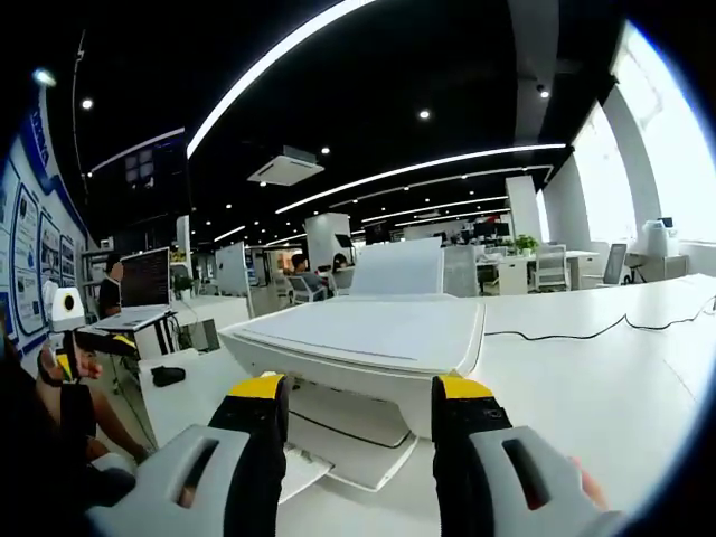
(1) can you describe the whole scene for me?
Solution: it's a wide fisheye view of an open-plan office with a black ceiling, long strip lights and tall bright windows on the right. a bulky white object sits on a white surface in front of two gripper jaws with yellow tips. there are desks, chairs and a few people further back.
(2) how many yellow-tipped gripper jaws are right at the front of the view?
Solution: there are two of them.
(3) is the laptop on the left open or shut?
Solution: it's open
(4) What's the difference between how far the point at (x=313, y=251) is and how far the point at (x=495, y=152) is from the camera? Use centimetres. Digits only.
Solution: 142
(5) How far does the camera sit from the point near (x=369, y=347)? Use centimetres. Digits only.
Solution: 24
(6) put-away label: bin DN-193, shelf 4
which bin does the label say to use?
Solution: bin DN-193
